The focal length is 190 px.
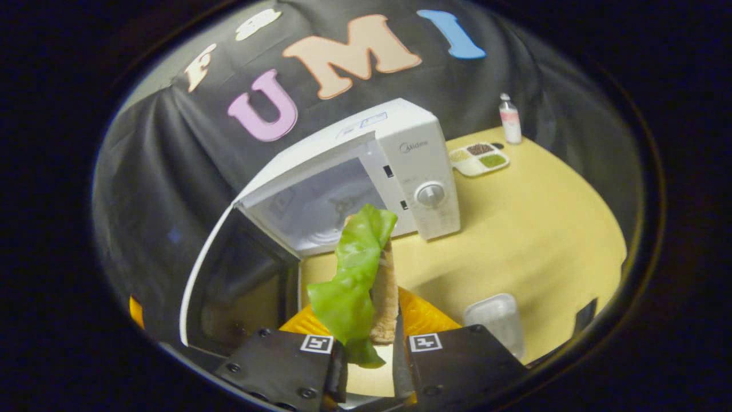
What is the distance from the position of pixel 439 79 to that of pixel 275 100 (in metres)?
0.546

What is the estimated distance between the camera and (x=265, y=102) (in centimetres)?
46.1

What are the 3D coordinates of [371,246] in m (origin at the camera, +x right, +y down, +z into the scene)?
(0.002, 0.025, 0.110)

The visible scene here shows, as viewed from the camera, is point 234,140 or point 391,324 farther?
point 234,140

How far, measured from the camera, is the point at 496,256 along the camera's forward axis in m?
0.260

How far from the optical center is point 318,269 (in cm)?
41.5

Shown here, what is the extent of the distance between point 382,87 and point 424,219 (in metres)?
0.468

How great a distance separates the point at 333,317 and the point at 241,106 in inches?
30.98

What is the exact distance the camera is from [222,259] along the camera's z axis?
0.209 meters

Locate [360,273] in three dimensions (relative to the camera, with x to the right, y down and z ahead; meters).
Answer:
(-0.004, 0.038, 0.093)

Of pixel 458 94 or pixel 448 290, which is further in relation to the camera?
pixel 458 94

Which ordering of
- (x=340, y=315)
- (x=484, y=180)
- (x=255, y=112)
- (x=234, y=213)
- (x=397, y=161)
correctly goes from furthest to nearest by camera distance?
1. (x=255, y=112)
2. (x=484, y=180)
3. (x=234, y=213)
4. (x=397, y=161)
5. (x=340, y=315)

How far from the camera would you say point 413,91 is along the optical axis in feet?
1.455

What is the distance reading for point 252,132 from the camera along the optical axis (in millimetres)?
545

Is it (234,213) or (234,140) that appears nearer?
(234,213)

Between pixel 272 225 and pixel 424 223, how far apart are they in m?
0.326

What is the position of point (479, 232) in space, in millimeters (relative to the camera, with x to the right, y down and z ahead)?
(218, 47, 312)

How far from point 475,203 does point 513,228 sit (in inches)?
4.42

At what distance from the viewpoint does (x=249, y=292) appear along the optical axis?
0.761 feet

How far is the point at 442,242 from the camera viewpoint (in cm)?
33.5

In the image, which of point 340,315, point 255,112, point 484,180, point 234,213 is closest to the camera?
point 340,315

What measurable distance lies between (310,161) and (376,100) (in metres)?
0.400

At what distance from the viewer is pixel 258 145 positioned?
58.7 centimetres
